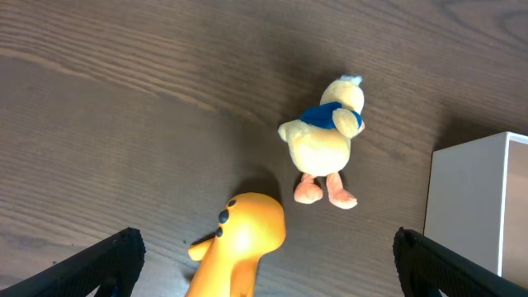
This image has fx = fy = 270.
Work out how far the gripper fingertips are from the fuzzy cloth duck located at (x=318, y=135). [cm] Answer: ~18.6 cm.
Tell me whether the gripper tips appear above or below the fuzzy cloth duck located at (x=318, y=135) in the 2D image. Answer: Below.
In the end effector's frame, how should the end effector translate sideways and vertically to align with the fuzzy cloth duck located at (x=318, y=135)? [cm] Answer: Right by 5.2 cm and down by 3.4 cm.
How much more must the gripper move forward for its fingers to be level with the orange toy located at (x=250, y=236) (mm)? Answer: ~114 mm.
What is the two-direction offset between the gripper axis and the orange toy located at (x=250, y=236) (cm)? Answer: Left by 1.4 cm and down by 10.7 cm.
